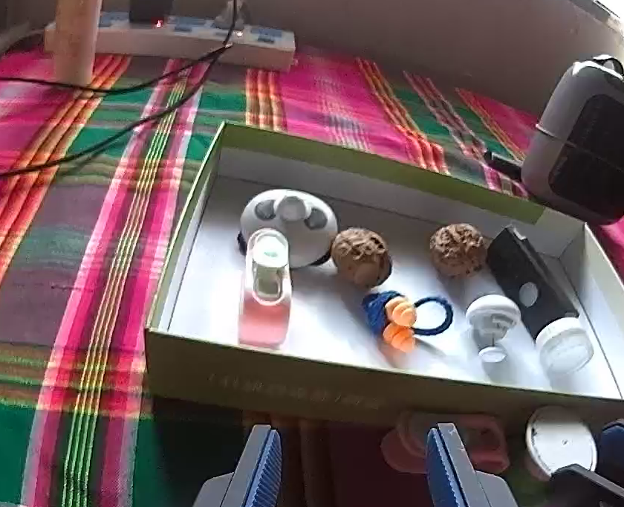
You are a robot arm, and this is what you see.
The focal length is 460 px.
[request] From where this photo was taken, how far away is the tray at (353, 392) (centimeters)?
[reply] approximately 14.2 cm
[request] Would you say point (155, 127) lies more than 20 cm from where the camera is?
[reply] yes
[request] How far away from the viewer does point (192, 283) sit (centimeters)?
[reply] approximately 19.1 cm
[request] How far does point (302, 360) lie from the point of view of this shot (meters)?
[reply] approximately 0.132 m
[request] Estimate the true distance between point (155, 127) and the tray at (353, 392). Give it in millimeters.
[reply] approximately 229 mm
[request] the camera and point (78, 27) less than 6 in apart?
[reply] no
